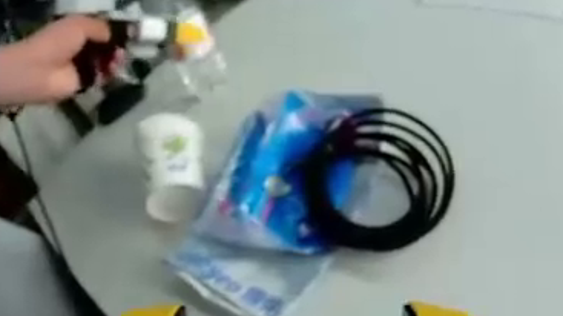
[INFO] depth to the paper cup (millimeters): 256
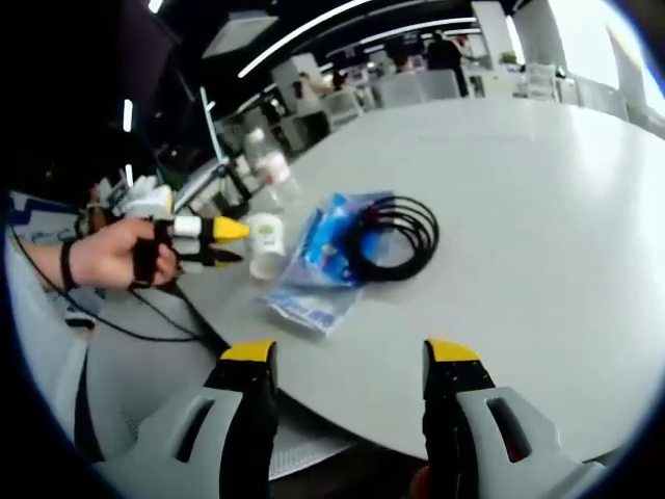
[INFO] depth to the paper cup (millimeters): 273
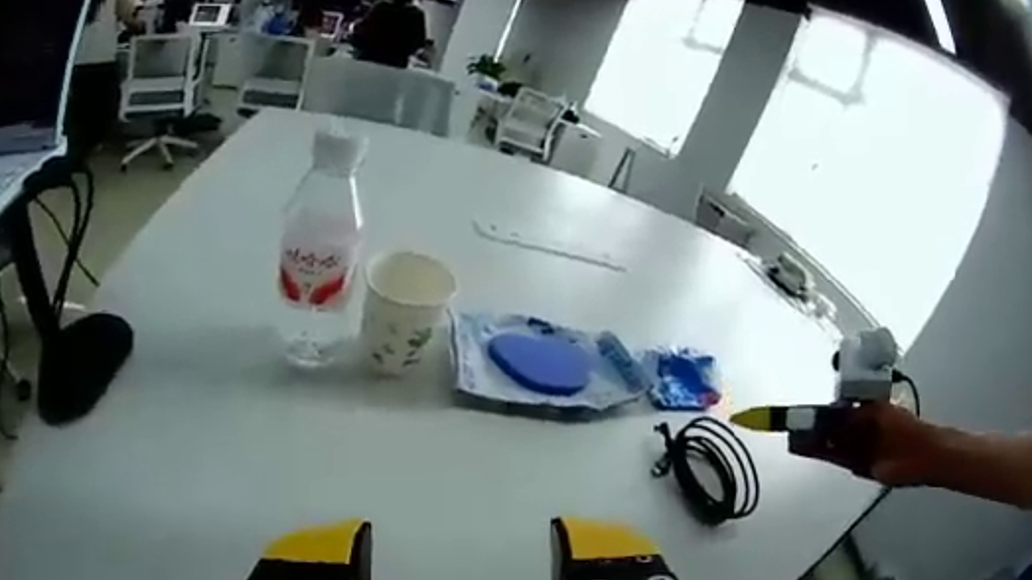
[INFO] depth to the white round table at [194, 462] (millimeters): 213
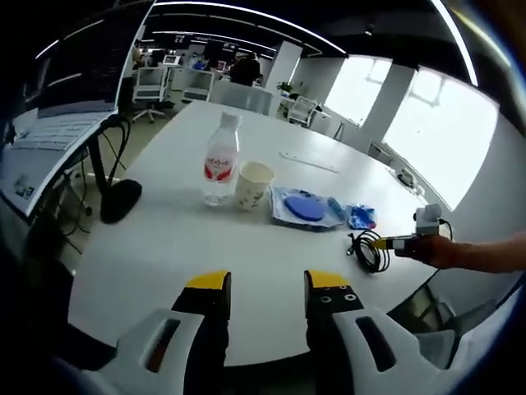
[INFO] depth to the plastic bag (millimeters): 402
